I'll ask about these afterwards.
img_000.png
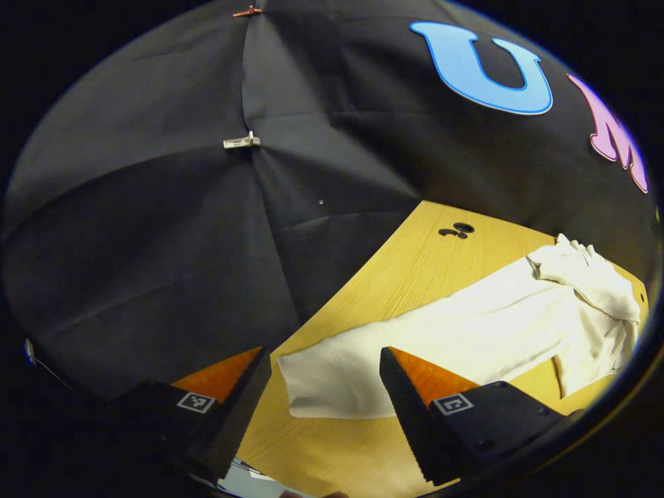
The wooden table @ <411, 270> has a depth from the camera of 36.6 cm.
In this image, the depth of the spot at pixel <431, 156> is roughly 49.2 cm.
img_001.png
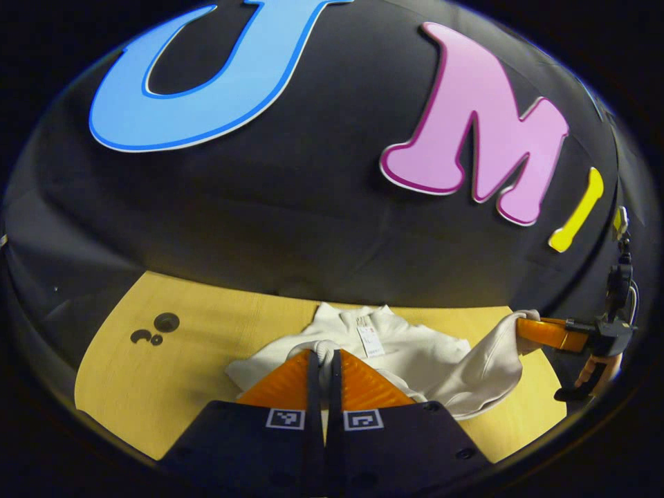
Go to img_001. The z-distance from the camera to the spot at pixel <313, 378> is 9.2 cm.
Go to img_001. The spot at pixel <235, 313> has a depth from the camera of 39.1 cm.
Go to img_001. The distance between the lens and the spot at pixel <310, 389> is 8.2 cm.
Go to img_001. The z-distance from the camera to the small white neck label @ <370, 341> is 41.2 cm.
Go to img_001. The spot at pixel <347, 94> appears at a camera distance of 17.6 cm.
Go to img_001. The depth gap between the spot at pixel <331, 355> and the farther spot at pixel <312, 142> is 9.3 cm.
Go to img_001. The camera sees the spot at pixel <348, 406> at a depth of 6.8 cm.
